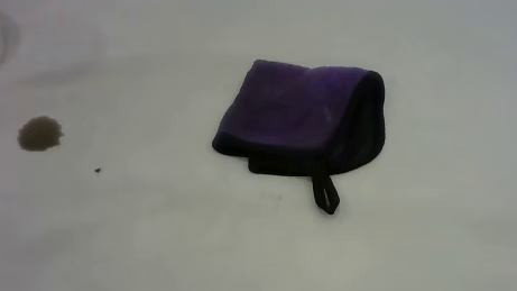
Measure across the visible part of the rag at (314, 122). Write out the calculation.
Physical size ≈ 13.8 cm
Edges: (243, 83), (376, 156)
Size in pixels = √((376 - 243)² + (156 - 83)²) = 152 px
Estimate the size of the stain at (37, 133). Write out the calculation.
Physical size ≈ 3.7 cm
Edges: (18, 133), (62, 133)
Size in pixels = 62 - 18 = 44 px
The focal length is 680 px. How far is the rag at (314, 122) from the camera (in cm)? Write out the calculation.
Distance from the camera = focal length · physical size / size in pixels = 680 · 13.8 / 152 = 61.7 cm
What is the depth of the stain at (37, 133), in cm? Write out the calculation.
Distance from the camera = focal length · physical size / size in pixels = 680 · 3.7 / 44 = 57.2 cm
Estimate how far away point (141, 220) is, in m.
0.54
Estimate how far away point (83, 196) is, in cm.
55.3
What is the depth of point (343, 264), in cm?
52.2
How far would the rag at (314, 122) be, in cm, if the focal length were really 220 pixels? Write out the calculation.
Distance from the camera = focal length · physical size / size in pixels = 220 · 13.8 / 152 = 20.0 cm
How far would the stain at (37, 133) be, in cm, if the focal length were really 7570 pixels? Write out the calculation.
Distance from the camera = focal length · physical size / size in pixels = 7570 · 3.7 / 44 = 636.6 cm
